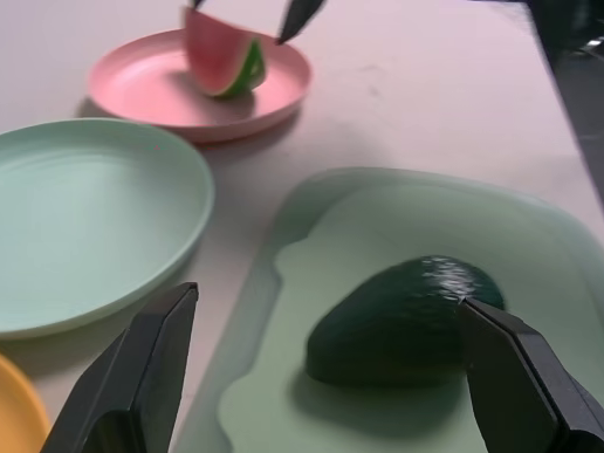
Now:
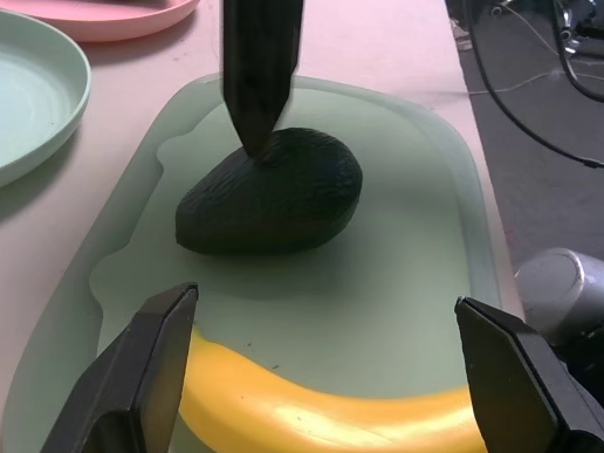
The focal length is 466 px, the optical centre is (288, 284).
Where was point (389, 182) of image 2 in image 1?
[518, 292]
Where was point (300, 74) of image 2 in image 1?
[406, 167]
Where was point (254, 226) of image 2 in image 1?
[394, 367]
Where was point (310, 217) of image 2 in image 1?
[455, 357]
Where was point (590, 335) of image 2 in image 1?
out of view
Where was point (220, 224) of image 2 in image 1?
[358, 363]
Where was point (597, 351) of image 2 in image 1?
out of view
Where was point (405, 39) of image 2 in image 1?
[514, 123]
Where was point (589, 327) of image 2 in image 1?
out of view
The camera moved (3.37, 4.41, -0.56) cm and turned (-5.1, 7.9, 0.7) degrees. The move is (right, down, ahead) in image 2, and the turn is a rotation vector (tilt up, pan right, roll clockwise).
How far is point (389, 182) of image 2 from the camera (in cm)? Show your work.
In image 1: (518, 292)
Lens distortion: small
Corrected for the turn = (518, 292) rotated by (5.1, -7.9, -0.7) degrees = (443, 249)
Shift in y = 249 − 182 = 67 px
Pixels from centre = 249 − 284 = -35 px
Depth = (focal length × move down − pixels from centre × move ahead) / shift = (466 × 4.41 − (-35) × (-0.56)) / 67 = (2055.06 − 19.6) / 67 = 2035.46 / 67 = 30.4 cm
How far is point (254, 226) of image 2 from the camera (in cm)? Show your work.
In image 1: (394, 367)
Lens distortion: small
Corrected for the turn = (394, 367) rotated by (5.1, -7.9, -0.7) degrees = (328, 323)
Shift in y = 323 − 226 = 97 px
Pixels from centre = 323 − 284 = 39 px
Depth = (focal length × move down − pixels from centre × move ahead) / shift = (466 × 4.41 − 39 × (-0.56)) / 97 = (2055.06 − (-21.84)) / 97 = 2076.9 / 97 = 21.4 cm
